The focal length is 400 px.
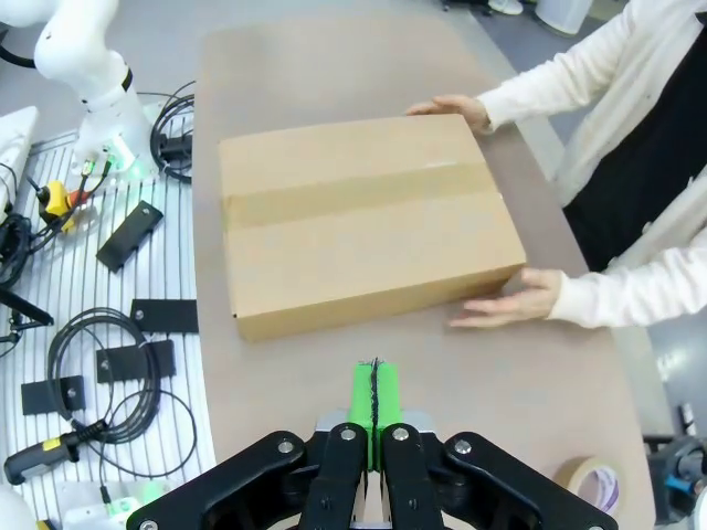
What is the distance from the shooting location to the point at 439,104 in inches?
22.30

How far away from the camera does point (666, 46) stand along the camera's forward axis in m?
0.377

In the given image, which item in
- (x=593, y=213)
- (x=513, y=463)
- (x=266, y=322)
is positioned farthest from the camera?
(x=593, y=213)

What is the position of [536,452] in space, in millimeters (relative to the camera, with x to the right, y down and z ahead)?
(243, 238, 466)

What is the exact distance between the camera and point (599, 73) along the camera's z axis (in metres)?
0.538

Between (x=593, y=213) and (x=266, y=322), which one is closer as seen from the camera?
(x=266, y=322)

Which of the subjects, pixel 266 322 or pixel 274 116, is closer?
pixel 266 322

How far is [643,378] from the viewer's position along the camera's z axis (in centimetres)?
143.3

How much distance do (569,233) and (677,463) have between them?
1023 millimetres

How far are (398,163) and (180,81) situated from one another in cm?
189.1

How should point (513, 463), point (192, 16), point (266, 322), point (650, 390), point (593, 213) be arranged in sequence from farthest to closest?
point (192, 16), point (650, 390), point (593, 213), point (266, 322), point (513, 463)

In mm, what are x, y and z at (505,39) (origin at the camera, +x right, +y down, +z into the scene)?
(1037, -1623, 2306)

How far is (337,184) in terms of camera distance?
0.476 metres

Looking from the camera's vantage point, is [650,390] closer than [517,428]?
No

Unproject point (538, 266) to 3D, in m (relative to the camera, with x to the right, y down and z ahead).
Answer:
(0.283, -0.012, 0.578)

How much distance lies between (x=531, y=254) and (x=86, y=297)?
2.576 ft

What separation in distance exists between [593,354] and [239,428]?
51.2 cm

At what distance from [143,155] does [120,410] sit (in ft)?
1.704

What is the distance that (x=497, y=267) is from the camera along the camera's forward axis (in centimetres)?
45.0

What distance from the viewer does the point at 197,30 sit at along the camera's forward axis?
204.7 cm

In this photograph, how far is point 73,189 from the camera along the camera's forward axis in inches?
28.06

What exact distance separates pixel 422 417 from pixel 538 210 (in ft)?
1.970

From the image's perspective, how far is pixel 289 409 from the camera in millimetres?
467
